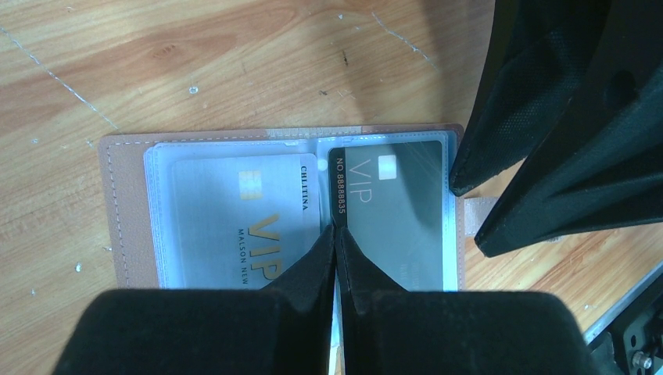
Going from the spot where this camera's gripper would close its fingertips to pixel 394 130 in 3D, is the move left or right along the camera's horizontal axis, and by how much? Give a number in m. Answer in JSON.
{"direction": "right", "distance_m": 0.028}

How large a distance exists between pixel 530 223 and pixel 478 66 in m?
0.096

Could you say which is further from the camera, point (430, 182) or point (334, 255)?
point (430, 182)

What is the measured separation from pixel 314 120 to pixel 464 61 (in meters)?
0.088

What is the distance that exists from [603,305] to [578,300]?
35mm

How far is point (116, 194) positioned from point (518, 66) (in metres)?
0.154

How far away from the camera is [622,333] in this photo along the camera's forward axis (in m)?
0.258

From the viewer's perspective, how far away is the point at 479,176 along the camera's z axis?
15.6 cm

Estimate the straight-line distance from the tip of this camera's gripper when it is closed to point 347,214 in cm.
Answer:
1.0

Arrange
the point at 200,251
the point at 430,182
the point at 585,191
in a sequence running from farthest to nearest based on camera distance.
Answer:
1. the point at 430,182
2. the point at 200,251
3. the point at 585,191

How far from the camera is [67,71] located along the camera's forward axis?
0.111m

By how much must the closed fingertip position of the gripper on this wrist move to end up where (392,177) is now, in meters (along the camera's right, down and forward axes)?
(0.026, -0.024, 0.005)

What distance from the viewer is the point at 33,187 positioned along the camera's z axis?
4.39 inches

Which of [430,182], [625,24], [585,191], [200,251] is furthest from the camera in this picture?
[430,182]

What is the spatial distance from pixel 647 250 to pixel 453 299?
0.338 metres

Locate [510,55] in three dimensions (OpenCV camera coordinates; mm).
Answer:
(62, -49, 121)

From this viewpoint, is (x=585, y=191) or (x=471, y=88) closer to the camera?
(x=585, y=191)

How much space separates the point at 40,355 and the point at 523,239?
181 millimetres

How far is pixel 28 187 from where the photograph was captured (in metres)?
0.111

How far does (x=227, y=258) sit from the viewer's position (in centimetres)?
13.1

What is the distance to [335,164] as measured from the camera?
146 millimetres

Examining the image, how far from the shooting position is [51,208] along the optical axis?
11.4 cm

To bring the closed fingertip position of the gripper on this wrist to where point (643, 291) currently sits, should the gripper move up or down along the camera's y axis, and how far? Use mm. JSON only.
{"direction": "down", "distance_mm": 65}

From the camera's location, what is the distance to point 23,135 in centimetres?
10.9

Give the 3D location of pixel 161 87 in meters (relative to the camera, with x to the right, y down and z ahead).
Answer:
(-0.064, -0.038, 0.122)

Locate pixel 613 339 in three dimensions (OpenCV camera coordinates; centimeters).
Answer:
(21.8, 11.8, 26.4)
